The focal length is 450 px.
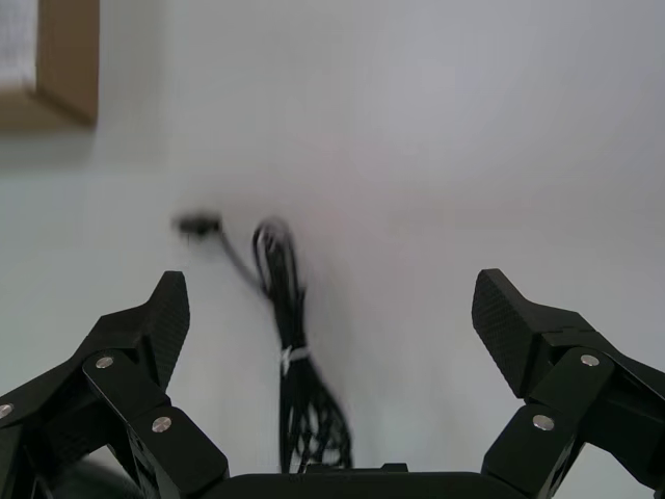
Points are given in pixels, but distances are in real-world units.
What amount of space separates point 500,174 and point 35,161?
0.285 meters

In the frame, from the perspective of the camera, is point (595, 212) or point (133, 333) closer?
point (133, 333)

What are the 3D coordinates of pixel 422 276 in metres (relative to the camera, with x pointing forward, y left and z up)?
(0.248, -0.048, -0.014)

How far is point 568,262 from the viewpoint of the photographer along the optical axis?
0.240 m

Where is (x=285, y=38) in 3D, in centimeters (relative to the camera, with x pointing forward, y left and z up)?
(26.8, 2.9, 12.5)

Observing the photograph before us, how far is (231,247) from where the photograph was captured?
0.856 feet

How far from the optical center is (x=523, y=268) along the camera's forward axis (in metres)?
0.242

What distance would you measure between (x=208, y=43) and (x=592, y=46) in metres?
0.215

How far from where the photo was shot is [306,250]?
256 mm

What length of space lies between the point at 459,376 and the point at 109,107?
10.37 inches

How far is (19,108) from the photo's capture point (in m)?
0.247

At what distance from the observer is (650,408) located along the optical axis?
101 millimetres

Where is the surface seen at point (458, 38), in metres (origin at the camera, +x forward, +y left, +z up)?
(0.256, -0.069, 0.117)

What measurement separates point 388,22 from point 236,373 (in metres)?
0.219

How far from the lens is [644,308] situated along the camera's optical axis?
234mm

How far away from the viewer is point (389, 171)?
25.4 centimetres

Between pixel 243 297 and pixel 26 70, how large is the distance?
0.562ft

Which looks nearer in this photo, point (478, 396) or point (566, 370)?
point (566, 370)

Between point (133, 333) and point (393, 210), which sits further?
point (393, 210)

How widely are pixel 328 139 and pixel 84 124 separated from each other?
156mm

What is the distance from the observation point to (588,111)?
0.245 metres
